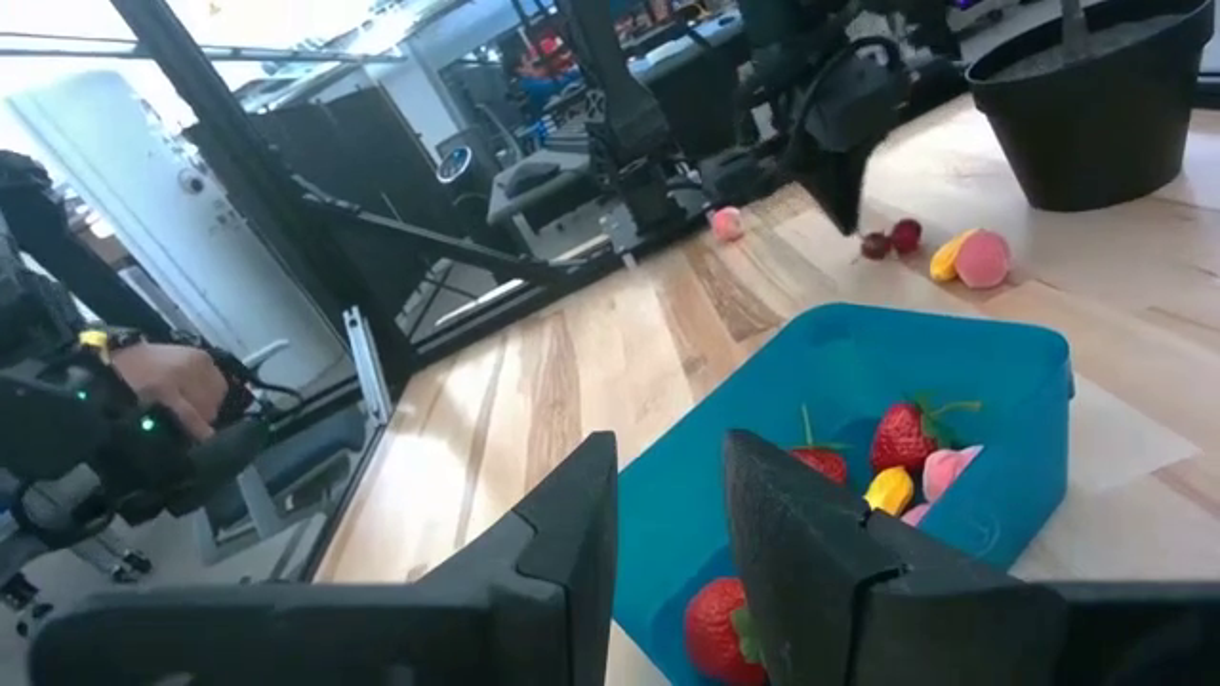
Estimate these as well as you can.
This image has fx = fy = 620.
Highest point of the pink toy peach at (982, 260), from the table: 0.03 m
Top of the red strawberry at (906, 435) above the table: 0.03 m
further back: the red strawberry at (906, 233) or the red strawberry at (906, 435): The red strawberry at (906, 233)
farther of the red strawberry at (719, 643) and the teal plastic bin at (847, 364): The teal plastic bin
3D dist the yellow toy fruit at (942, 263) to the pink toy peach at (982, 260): 0.03 m
